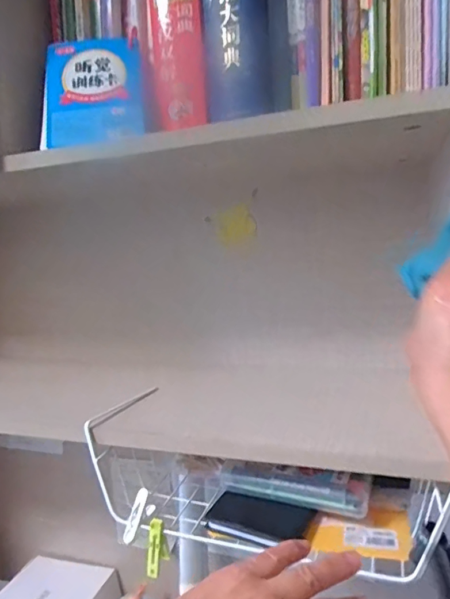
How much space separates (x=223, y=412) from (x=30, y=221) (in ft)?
1.477

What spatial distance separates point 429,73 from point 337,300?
32.4 centimetres

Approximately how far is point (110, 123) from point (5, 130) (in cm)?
11.0

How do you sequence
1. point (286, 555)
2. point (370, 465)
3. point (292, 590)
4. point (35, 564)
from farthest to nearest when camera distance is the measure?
point (35, 564)
point (370, 465)
point (286, 555)
point (292, 590)

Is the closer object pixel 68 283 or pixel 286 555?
pixel 286 555

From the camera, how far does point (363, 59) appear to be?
1.415ft

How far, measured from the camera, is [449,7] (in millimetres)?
406

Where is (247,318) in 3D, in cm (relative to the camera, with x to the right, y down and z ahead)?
(3.6, 3.0, 70.0)

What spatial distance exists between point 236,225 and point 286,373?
23.9 cm

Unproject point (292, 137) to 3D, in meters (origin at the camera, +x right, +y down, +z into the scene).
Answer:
(0.091, -0.220, 0.602)

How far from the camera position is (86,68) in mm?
477

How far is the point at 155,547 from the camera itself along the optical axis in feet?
1.480

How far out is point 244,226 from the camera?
26.34 inches

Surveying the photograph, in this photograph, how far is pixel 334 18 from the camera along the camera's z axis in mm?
437

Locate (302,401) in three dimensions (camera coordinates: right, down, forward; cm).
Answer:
(11.6, 15.2, 66.1)

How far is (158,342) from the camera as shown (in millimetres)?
730

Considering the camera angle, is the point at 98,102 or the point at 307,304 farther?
the point at 307,304

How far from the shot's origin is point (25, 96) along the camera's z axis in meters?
0.488

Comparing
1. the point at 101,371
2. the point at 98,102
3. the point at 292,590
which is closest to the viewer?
the point at 292,590

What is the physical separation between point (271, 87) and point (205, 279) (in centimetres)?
30.6

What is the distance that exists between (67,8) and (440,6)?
0.395 m

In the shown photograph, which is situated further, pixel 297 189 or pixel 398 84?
pixel 297 189

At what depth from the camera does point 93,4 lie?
1.687ft
